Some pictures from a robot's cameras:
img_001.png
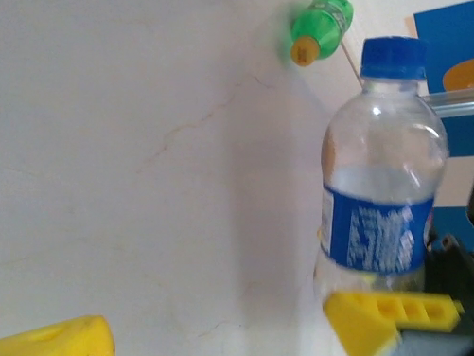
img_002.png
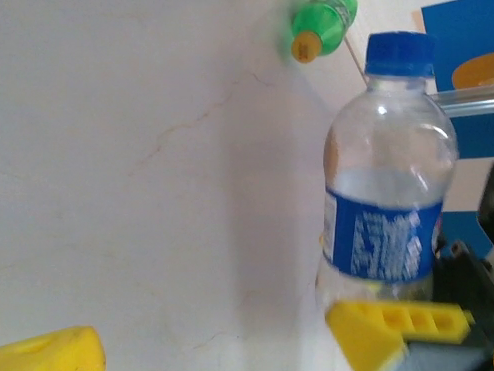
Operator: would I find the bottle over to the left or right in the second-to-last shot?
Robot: right
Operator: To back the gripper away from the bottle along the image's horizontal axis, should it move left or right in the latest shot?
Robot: left
